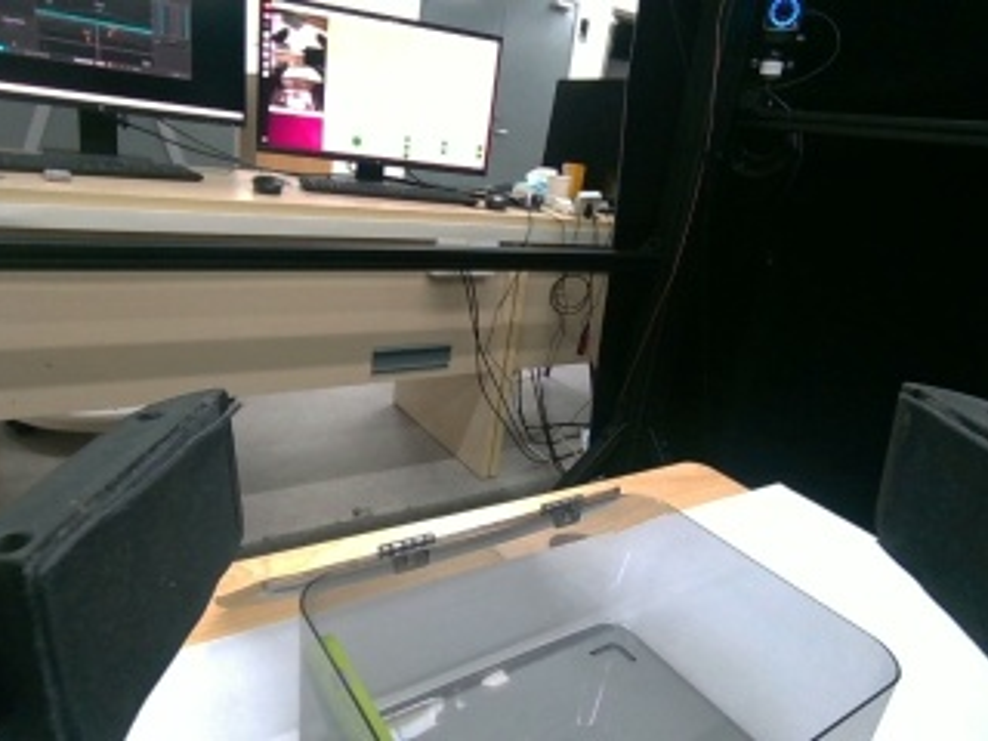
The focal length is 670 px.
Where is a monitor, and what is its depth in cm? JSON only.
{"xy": [375, 84], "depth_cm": 166.6}
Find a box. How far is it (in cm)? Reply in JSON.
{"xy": [575, 625], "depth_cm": 43.5}
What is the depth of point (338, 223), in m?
1.35
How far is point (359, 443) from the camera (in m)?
2.03
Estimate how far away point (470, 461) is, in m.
1.94
